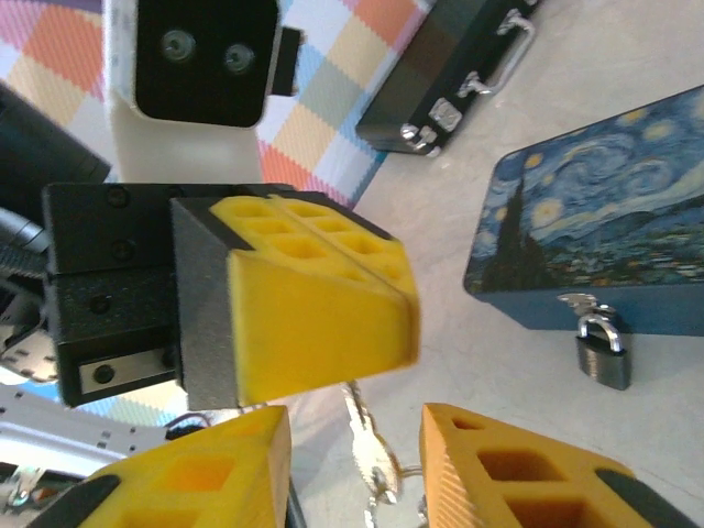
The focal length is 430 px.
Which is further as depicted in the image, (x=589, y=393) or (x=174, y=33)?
(x=589, y=393)

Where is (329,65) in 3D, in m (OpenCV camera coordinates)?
(-0.030, -0.343, 0.738)

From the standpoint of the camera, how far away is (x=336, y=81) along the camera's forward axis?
0.750 metres

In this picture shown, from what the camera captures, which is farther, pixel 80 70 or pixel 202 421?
pixel 80 70

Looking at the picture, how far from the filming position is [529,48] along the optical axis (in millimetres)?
545

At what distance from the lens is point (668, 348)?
0.266 metres

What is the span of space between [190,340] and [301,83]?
2.308ft

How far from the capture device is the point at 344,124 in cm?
77.6

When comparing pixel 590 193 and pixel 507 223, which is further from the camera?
pixel 507 223

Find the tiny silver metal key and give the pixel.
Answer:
(369, 451)

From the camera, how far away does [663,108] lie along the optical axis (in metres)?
0.259

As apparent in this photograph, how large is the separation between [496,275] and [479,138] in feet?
0.967

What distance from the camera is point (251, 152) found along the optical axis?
0.491ft

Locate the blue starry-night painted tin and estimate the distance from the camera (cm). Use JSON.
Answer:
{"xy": [616, 198], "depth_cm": 25.6}

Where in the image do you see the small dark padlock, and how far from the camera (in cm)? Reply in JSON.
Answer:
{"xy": [603, 352], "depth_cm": 26.6}

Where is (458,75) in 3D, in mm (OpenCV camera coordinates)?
(144, -247, 558)

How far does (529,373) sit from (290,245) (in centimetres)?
29.4

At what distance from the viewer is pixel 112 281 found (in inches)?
4.77

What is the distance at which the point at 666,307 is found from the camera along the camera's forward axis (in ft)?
0.762

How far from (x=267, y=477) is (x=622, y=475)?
53 mm
